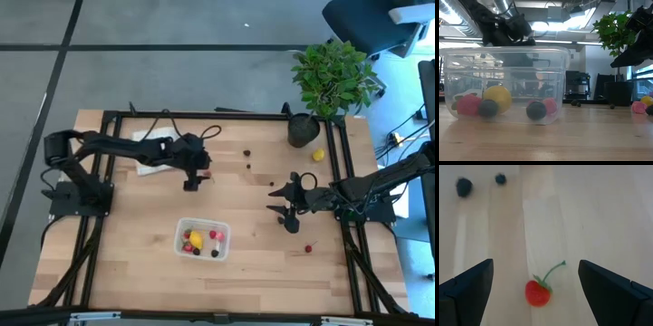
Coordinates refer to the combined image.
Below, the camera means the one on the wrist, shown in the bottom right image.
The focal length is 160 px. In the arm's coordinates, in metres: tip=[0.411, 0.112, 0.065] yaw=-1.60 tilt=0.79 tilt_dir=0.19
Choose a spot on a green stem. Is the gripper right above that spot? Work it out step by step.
Green stem: pixel (546, 275)
Where the gripper would land: (546, 282)
Gap right in the image ~ 0.001 m
Gap up in the image ~ 0.008 m
Image right, in the arm's axes = (cos(yaw), sin(yaw)) = (cos(-1.60), sin(-1.60)) = (-0.029, -1.000)
Image up, in the arm's axes = (-sin(yaw), cos(yaw)) = (1.000, -0.029)
Move = gap right * image right + gap up * image up = 0.001 * (-0.029, -1.000) + 0.008 * (1.000, -0.029) = (0.008, -0.001) m
New position = tip + move = (0.411, 0.112) + (0.008, -0.001) = (0.419, 0.111) m
Distance to move = sqrt(0.008**2 + (-0.001)**2) = 0.008 m
Lined up (within 0.02 m)? 0.008 < 0.02, so yes
